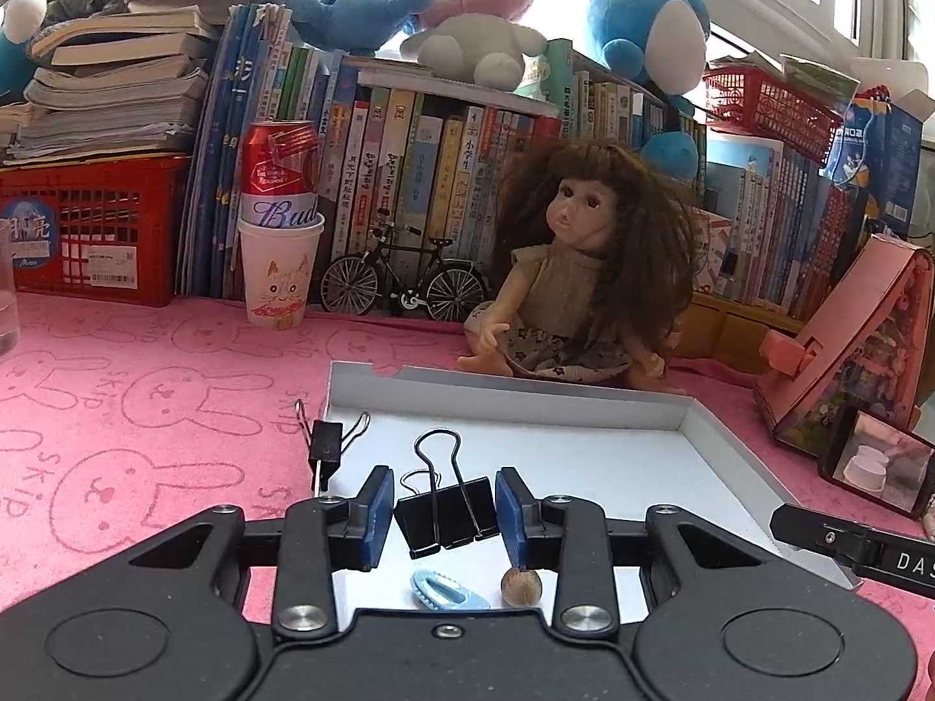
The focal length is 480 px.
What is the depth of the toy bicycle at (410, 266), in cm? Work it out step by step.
True span: about 14.9 cm
Edges: (333, 261), (478, 271)
Apparent span = sqrt((478 - 333)^2 + (271 - 261)^2) = 145 px
Distance = focal length * true span / apparent span = 480 * 14.9 / 145 = 49.3 cm
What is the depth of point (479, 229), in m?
0.49
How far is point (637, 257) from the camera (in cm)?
38.0
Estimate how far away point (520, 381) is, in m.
0.34
